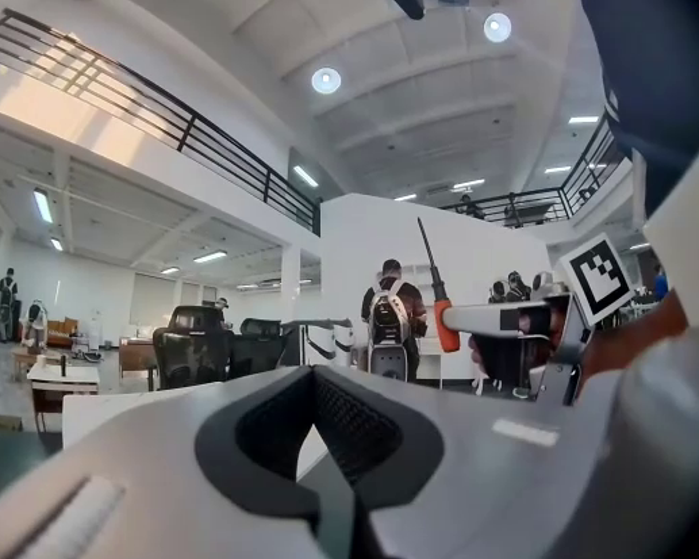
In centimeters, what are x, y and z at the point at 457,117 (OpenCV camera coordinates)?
(301.6, -413.4, 426.9)

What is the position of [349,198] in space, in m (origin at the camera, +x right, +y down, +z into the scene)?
(0.032, -1.734, 4.187)

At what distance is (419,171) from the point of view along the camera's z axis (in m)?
6.337

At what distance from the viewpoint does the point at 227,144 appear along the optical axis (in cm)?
236.0

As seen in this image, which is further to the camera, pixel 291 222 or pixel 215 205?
pixel 291 222

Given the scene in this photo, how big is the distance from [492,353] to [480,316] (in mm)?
48

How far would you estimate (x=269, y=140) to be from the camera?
11.062ft

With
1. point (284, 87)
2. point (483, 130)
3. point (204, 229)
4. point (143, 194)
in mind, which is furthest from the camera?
point (483, 130)

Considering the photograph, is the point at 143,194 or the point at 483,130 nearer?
the point at 143,194

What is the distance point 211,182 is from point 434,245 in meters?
3.432

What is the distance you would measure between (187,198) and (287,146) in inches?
120.48

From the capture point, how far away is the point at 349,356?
118.66 inches

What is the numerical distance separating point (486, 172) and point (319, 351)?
311.68 inches

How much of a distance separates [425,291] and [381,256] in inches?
38.03

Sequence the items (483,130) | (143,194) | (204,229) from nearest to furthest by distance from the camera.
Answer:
(143,194)
(204,229)
(483,130)

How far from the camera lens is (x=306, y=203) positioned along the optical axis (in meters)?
4.306

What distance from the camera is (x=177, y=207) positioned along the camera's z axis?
7.172 ft

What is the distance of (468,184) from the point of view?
6.790 m

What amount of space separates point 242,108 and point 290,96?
5.081 feet

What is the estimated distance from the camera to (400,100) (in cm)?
395.9

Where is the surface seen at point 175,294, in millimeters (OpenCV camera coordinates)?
(-5380, 556, 4972)

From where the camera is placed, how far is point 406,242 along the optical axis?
3552 millimetres
